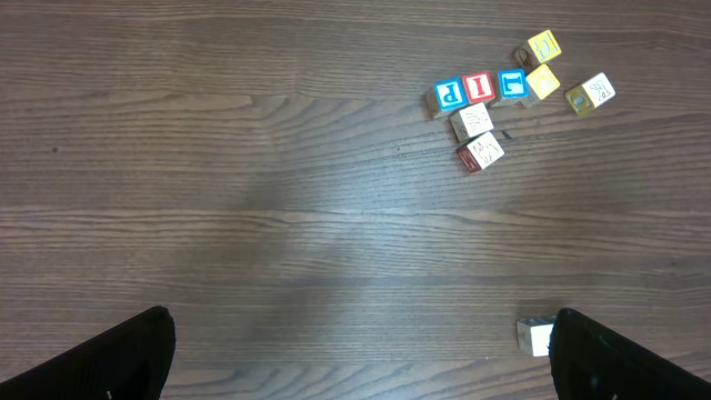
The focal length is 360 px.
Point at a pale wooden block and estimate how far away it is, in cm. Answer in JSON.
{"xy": [472, 122], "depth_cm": 37.7}
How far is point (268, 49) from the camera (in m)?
0.391
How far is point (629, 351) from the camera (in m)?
0.070
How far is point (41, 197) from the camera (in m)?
0.357
